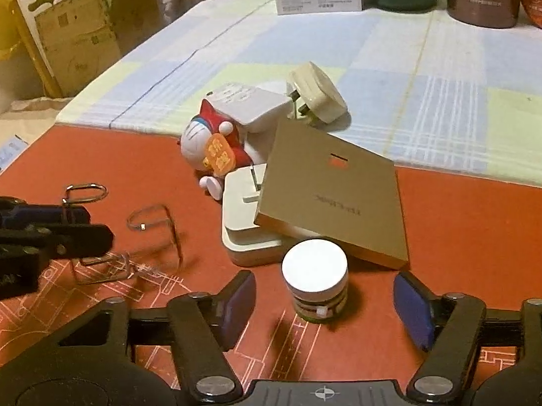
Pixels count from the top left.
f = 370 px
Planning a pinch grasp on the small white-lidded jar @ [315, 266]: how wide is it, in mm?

Around 28 mm

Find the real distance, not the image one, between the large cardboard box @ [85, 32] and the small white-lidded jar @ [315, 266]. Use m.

Around 1.200 m

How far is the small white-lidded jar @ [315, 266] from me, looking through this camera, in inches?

Around 6.8 in

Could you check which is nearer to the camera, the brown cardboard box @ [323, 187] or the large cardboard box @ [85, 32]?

The brown cardboard box

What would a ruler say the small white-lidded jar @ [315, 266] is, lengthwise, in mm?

Around 41 mm

